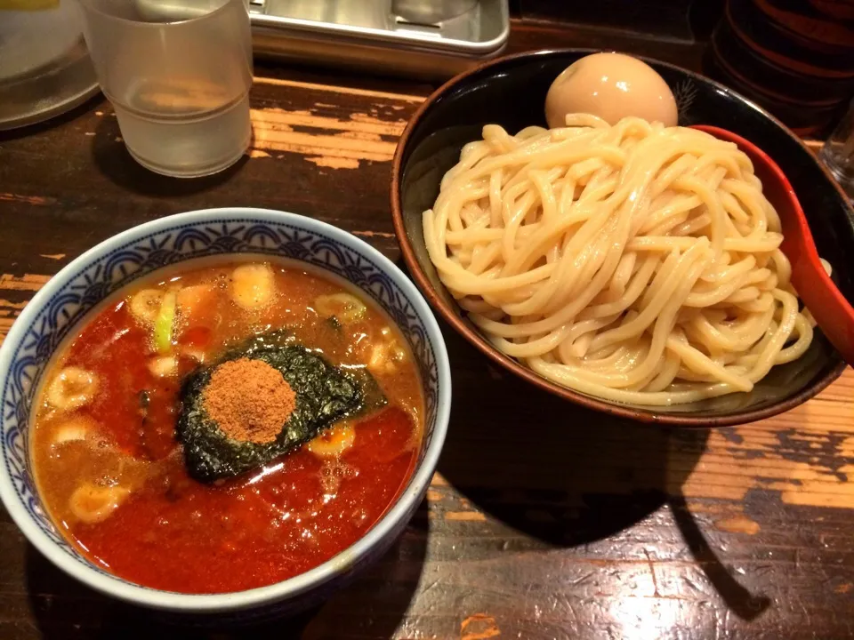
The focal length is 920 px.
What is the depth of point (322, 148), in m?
0.45
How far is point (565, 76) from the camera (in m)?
0.41
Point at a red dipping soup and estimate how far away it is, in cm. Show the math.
Location: (143, 451)
Endpoints: (36, 472), (418, 387)
Size in pixels = sqrt((418 - 36)**2 + (472 - 387)**2) = 391 px
Real size ~ 12.6 cm
Depth = focal length * real size / size in pixels = 920 * 12.6 / 391 = 29.6 cm
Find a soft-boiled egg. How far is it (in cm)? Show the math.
Location: (610, 92)
Endpoints: (549, 89), (672, 94)
Size in pixels = sqrt((672 - 549)**2 + (94 - 89)**2) = 123 px
Real size ~ 5.5 cm
Depth = focal length * real size / size in pixels = 920 * 5.5 / 123 = 41.1 cm
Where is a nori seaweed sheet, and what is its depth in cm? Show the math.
Location: (302, 424)
Endpoints: (181, 442), (364, 369)
Size in pixels = sqrt((364 - 181)**2 + (442 - 369)**2) = 197 px
Real size ~ 6.6 cm
Depth = focal length * real size / size in pixels = 920 * 6.6 / 197 = 30.8 cm
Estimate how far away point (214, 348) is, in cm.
31.7
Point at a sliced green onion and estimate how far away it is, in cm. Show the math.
Location: (165, 324)
Endpoints: (160, 352), (170, 292)
Size in pixels = sqrt((170 - 160)**2 + (352 - 292)**2) = 61 px
Real size ~ 2.1 cm
Depth = focal length * real size / size in pixels = 920 * 2.1 / 61 = 31.7 cm
